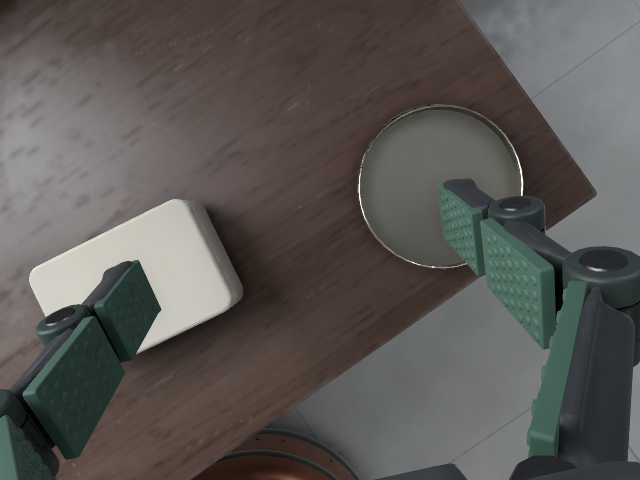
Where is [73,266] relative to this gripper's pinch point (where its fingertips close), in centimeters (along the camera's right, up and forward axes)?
(-11.9, -0.7, 6.0)

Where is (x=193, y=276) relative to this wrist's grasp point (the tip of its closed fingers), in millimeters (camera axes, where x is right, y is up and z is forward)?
(-55, -12, 58)

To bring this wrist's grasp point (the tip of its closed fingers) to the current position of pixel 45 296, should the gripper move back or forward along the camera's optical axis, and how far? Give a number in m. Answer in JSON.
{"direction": "forward", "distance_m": 0.061}

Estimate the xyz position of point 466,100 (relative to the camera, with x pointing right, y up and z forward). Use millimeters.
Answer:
(84, 80, 251)

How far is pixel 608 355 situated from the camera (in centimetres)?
8.2

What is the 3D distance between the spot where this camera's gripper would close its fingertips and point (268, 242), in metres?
0.091

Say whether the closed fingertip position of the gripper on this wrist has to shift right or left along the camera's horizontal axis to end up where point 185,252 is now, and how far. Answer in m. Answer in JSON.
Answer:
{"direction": "left", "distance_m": 0.059}

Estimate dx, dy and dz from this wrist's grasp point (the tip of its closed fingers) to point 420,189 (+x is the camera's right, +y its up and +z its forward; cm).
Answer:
(6.2, 3.3, 5.8)

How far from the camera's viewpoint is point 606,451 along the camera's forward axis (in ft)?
0.220

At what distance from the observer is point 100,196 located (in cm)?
26.1

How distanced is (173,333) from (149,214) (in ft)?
0.207

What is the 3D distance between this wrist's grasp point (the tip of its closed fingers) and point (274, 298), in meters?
0.095

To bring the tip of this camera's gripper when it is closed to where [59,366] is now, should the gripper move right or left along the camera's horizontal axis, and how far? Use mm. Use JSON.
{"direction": "left", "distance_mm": 60}

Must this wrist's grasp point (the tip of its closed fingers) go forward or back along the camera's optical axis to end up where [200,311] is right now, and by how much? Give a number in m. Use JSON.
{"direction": "forward", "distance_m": 0.059}

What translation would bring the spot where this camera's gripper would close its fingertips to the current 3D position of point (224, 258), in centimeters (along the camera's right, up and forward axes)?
(-4.3, -0.4, 7.7)

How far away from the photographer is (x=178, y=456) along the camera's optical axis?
10.42 inches

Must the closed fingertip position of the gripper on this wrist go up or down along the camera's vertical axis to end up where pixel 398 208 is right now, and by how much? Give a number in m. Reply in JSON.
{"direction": "up", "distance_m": 0.023}

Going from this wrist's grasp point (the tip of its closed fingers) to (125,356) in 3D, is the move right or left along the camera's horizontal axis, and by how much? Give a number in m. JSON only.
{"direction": "left", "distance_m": 0.057}

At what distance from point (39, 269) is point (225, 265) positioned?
9.6cm

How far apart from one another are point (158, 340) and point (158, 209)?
2.69 inches
